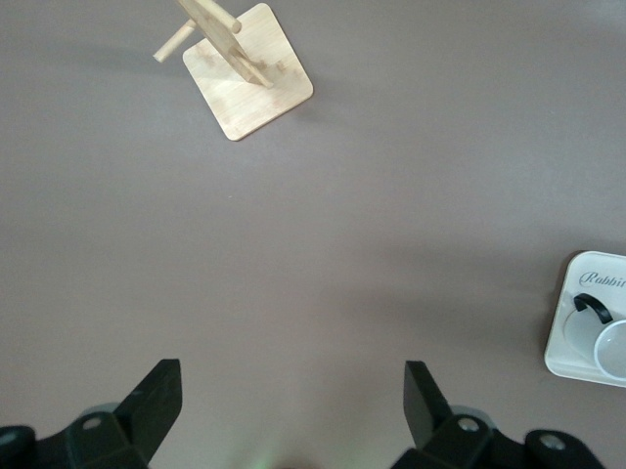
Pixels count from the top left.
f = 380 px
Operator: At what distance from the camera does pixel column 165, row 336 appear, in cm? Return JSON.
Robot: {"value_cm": 68.0}
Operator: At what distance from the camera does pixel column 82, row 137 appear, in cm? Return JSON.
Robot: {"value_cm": 63.9}
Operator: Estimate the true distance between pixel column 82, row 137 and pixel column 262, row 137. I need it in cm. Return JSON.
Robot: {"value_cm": 30.9}
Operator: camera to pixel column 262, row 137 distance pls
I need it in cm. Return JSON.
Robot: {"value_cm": 62.4}
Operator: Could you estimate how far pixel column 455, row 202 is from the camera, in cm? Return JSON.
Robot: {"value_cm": 62.2}
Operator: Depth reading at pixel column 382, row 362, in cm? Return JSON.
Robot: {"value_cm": 66.6}
